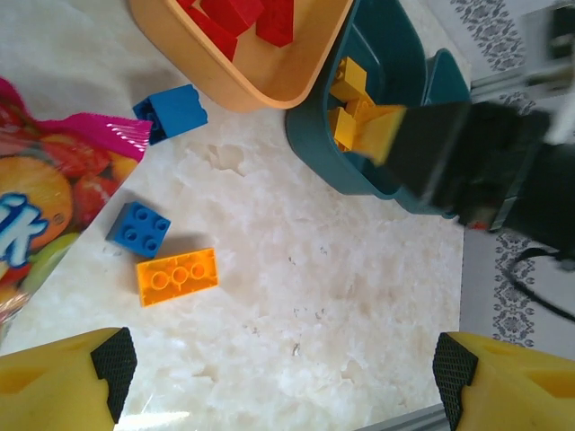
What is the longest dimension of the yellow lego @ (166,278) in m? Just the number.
0.063
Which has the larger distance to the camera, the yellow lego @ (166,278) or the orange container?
orange container
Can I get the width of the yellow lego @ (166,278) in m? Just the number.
0.030
